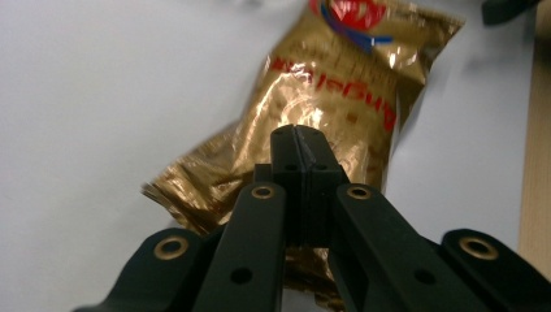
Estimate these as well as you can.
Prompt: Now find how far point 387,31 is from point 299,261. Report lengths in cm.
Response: 13.2

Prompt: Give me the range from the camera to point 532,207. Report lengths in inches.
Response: 5.5

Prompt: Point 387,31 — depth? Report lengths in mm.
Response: 154

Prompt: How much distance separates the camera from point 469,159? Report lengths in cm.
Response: 15.3

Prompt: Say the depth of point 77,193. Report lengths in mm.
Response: 130

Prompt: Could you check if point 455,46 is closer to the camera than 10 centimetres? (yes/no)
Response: no

